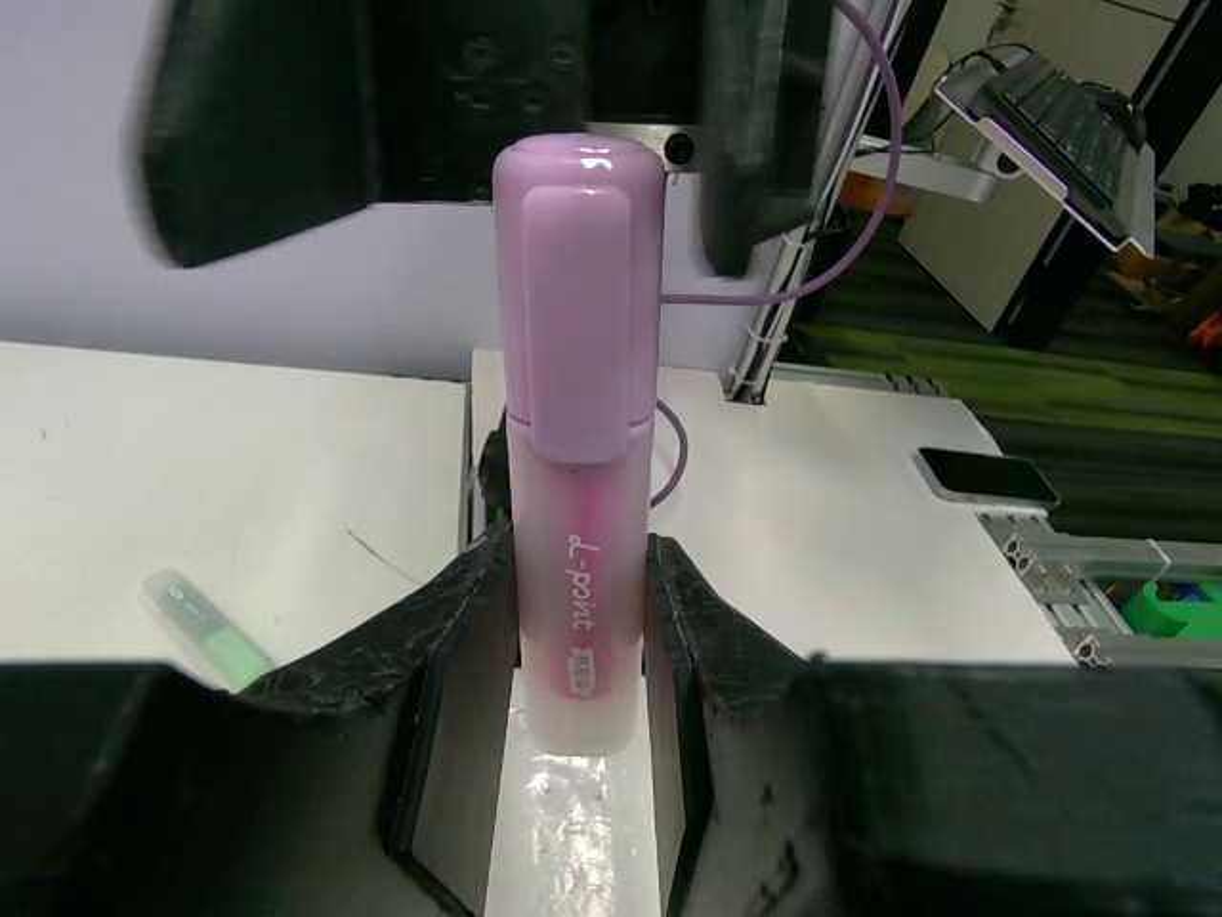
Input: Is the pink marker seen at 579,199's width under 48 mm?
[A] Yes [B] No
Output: [A]
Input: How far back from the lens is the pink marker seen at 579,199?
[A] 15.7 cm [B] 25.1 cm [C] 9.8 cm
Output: [C]
